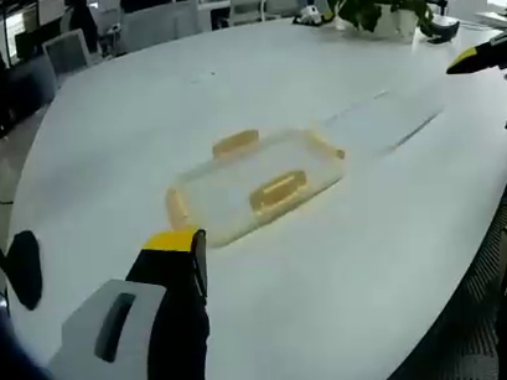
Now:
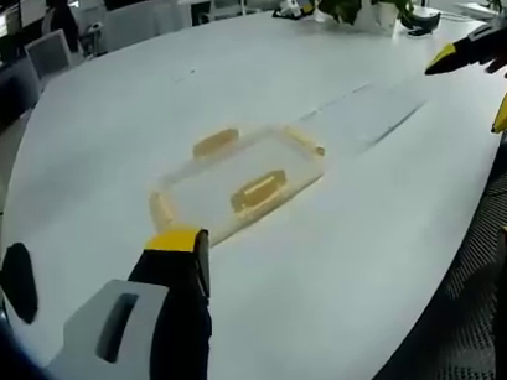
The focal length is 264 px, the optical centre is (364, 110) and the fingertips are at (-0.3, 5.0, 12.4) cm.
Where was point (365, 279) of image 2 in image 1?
[381, 282]
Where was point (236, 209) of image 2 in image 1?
[254, 208]
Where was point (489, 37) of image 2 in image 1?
out of view
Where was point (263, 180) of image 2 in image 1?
[282, 179]
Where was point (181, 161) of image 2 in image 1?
[199, 160]
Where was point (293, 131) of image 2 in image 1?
[313, 134]
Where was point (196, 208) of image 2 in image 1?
[212, 206]
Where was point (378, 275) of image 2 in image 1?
[395, 279]
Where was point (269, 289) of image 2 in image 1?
[283, 289]
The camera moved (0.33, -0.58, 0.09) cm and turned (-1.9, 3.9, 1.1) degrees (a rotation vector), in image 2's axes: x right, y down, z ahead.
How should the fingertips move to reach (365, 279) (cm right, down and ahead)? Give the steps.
Match in image 1: (381, 282)
Lens distortion: too large to triangulate
Estimated depth: about 17.6 cm
Right of the camera: about 0.1 cm
Down from the camera: about 13.3 cm
Offset = (right, down, depth) - fingertips = (0.1, 13.3, 17.6) - (-0.3, 5.0, 12.4) = (0.4, 8.3, 5.2) cm
Is that point where the fingertips would close? no
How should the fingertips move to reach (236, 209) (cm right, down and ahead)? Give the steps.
Match in image 1: (254, 208)
Lens distortion: too large to triangulate
Estimated depth: about 19.8 cm
Right of the camera: about -11.2 cm
Down from the camera: about 8.7 cm
Offset = (right, down, depth) - fingertips = (-11.2, 8.7, 19.8) - (-0.3, 5.0, 12.4) = (-10.9, 3.7, 7.4) cm
Is that point where the fingertips would close? no
